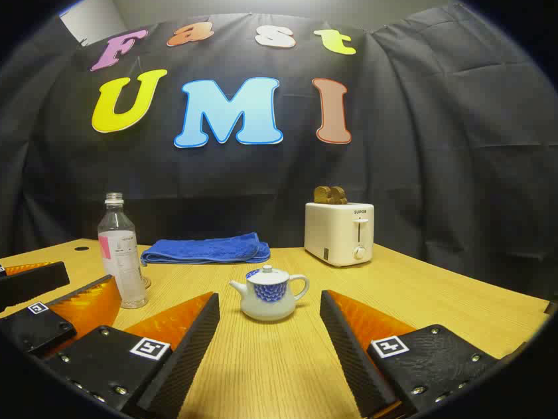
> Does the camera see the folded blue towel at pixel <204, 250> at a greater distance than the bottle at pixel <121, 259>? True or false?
true
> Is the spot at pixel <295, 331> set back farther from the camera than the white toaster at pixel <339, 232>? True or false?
false
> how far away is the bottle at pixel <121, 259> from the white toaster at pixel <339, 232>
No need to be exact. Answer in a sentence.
The Euclidean distance from the white toaster at pixel <339, 232> to the bottle at pixel <121, 259> measures 0.43 m.
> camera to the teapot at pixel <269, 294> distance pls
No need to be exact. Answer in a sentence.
From the lens, the teapot at pixel <269, 294> is about 0.25 m away.
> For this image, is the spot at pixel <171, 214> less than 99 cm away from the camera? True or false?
true
